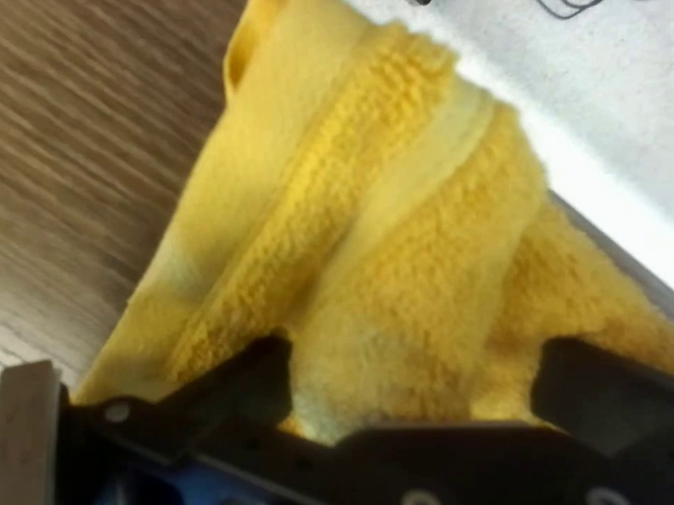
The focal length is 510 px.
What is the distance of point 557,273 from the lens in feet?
0.407

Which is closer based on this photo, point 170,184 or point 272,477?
point 272,477

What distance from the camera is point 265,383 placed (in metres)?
0.117

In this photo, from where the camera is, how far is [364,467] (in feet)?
0.252

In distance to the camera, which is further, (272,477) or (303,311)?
(303,311)

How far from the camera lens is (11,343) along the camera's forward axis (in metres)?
0.139

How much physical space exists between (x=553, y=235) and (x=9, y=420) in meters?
0.119

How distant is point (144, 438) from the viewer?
0.279 feet

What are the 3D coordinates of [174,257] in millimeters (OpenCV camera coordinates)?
(-39, 1, 120)

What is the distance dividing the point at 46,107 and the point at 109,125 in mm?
15

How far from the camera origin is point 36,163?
124mm

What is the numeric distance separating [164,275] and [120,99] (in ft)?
0.144

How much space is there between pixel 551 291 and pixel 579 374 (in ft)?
0.064

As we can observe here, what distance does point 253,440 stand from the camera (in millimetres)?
84

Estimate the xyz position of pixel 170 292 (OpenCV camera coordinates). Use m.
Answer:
(-0.040, 0.009, 0.121)

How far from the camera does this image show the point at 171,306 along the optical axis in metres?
0.120

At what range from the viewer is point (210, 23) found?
118 mm

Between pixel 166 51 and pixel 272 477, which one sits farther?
pixel 166 51

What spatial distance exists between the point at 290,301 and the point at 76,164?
6.4 cm

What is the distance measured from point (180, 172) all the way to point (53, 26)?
43 millimetres

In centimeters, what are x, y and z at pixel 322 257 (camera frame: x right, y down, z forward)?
(-0.3, 0.1, 12.0)
